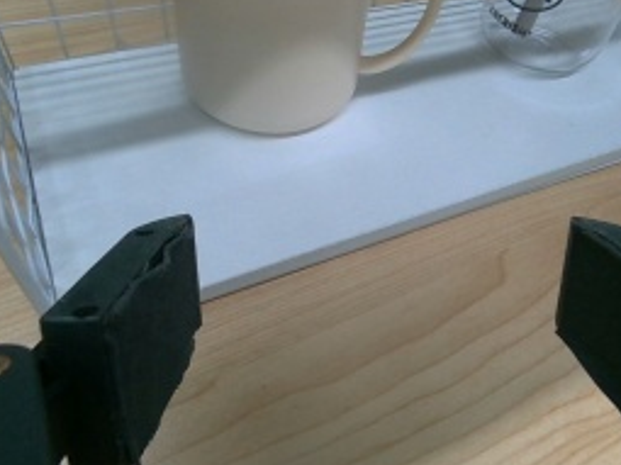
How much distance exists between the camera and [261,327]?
20.4 centimetres

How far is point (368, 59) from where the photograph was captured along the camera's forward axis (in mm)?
248

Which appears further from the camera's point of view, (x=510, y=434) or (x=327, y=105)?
(x=327, y=105)

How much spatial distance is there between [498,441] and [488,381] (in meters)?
0.02

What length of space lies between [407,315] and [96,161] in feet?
0.48

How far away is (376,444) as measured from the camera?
0.593 feet

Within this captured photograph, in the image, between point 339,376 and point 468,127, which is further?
point 468,127

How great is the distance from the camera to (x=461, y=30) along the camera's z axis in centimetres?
31.5

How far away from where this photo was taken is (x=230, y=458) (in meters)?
0.17

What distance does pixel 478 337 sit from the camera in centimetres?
20.9

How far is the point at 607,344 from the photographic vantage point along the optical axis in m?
0.09

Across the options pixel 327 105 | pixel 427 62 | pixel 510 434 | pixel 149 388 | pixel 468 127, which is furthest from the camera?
pixel 427 62

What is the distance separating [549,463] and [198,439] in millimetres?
120

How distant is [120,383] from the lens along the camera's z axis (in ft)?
0.23

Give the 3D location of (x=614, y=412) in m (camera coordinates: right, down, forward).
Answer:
(0.114, 0.067, 0.194)

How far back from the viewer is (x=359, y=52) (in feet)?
0.77

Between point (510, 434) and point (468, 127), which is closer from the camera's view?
point (510, 434)

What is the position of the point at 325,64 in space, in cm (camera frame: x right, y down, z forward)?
(0.6, -7.1, 22.0)

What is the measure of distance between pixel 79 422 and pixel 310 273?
0.502 ft

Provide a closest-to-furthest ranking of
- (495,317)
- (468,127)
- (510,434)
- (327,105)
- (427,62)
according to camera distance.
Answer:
1. (510,434)
2. (495,317)
3. (327,105)
4. (468,127)
5. (427,62)

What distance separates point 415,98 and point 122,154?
146 mm

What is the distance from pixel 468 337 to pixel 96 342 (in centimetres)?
16.9

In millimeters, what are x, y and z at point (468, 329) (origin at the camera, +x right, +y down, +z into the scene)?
(63, 39, 210)
